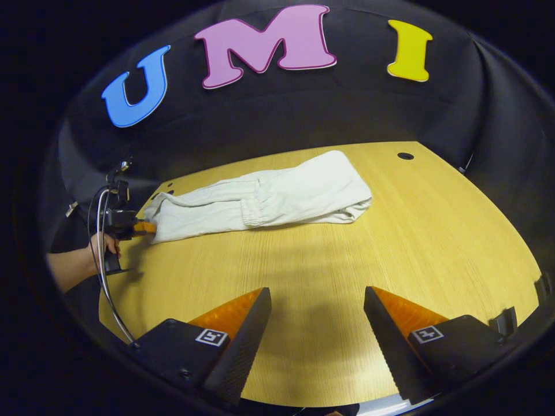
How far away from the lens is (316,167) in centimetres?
42.6

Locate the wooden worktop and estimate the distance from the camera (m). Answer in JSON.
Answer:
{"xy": [348, 271], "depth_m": 0.255}

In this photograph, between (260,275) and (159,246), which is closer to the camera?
(260,275)

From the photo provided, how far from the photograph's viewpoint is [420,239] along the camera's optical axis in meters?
0.25

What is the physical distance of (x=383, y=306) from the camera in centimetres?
9.3

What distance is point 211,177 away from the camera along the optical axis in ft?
2.08

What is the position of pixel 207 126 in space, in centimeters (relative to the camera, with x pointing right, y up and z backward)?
(-24.6, 30.2, -53.5)

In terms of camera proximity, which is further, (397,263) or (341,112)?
(341,112)

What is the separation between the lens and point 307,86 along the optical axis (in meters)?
0.41

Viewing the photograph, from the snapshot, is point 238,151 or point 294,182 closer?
point 294,182

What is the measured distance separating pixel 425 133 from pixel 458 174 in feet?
0.83

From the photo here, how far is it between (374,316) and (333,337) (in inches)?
5.55

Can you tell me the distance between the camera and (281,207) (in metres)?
0.36

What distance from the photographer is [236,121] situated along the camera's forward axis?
0.52 meters

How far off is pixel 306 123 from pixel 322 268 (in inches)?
19.11

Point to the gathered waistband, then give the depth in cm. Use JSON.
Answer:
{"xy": [250, 203], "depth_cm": 38.7}

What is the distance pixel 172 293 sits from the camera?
0.30 metres

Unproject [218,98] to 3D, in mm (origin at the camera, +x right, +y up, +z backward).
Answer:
(-197, 368, -447)

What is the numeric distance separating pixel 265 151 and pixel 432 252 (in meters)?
0.60
